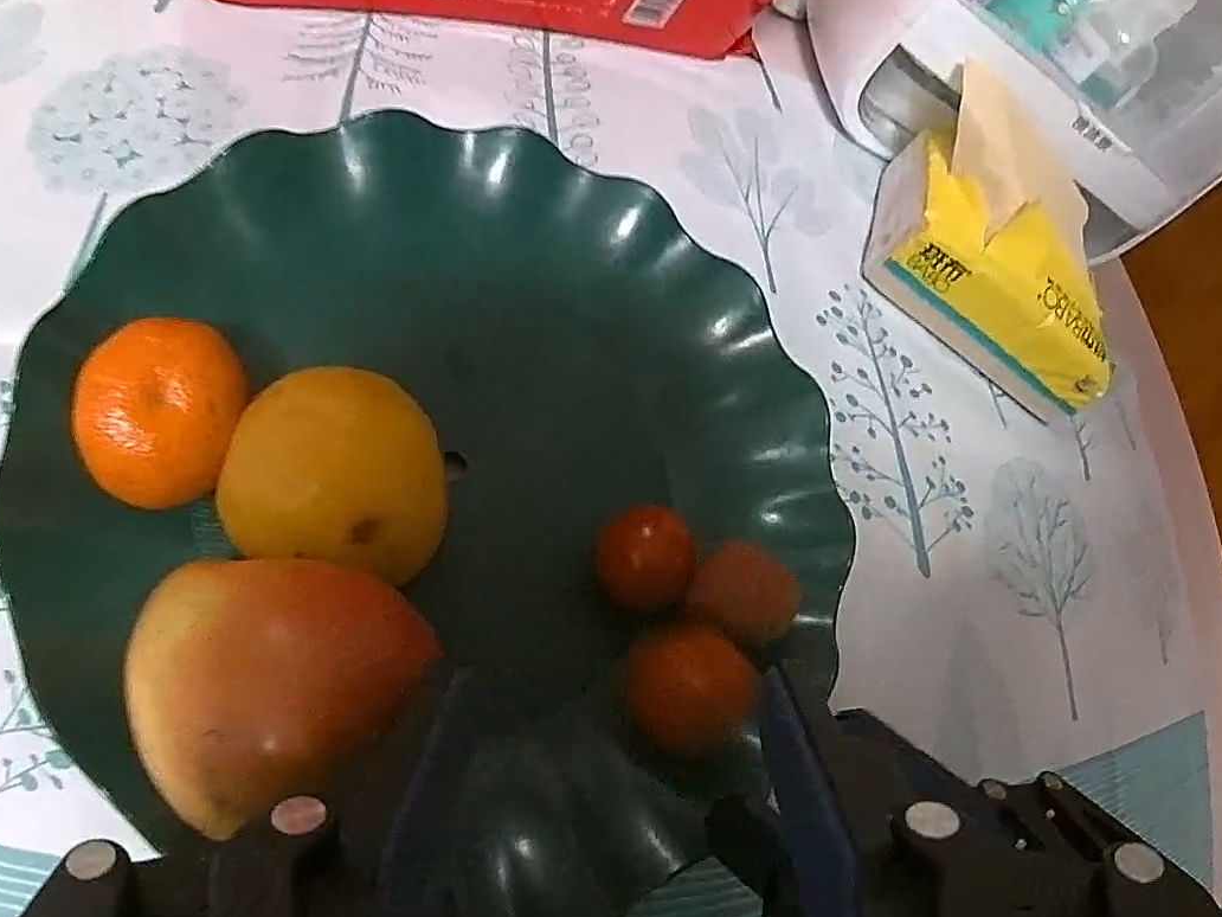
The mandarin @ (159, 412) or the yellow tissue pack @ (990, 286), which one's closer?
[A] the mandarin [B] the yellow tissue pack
A
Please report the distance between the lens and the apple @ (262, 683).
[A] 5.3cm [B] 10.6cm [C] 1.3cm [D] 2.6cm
B
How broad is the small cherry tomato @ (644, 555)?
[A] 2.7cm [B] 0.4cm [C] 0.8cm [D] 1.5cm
A
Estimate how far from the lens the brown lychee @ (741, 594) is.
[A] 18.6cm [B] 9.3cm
A
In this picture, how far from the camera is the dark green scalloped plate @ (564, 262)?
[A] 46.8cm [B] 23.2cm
B
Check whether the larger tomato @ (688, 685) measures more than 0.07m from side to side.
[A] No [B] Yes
A
